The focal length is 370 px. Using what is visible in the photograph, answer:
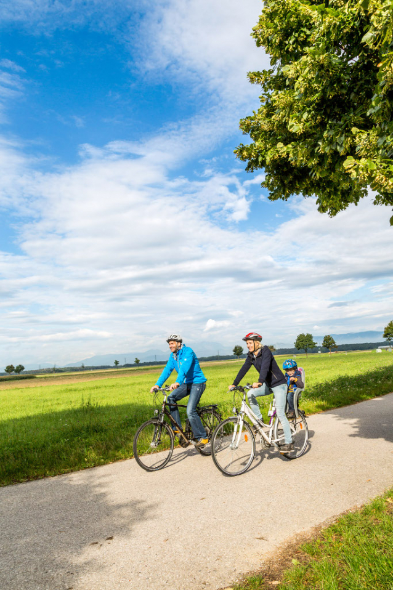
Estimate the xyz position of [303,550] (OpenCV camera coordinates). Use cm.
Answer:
(106, 252, 361)

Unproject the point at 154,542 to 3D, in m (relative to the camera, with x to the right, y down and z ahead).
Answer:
(-0.46, 2.71, 4.00)

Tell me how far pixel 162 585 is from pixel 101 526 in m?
1.50

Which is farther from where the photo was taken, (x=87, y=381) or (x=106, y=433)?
(x=87, y=381)

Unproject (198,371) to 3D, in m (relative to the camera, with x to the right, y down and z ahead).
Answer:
(0.04, 1.57, 7.55)

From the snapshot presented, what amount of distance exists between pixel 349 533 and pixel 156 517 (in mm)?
2291

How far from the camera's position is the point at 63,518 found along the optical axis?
15.9 ft

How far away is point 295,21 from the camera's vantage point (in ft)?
21.0

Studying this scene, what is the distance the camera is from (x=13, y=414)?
19.5 metres

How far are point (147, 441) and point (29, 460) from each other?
109 inches

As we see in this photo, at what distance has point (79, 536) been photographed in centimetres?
427

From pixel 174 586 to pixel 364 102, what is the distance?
675 centimetres

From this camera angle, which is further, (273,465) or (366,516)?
(273,465)

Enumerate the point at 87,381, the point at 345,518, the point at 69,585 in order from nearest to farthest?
the point at 69,585
the point at 345,518
the point at 87,381

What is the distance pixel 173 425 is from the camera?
7199 mm

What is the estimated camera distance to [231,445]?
6.28 m

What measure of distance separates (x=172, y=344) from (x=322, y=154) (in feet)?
14.6

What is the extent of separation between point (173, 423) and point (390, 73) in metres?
6.48

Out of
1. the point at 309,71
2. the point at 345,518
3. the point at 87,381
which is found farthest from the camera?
the point at 87,381

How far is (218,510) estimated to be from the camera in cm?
471

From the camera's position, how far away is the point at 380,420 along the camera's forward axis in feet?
30.7

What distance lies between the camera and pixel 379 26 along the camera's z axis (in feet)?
14.0

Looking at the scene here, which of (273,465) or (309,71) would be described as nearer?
(309,71)
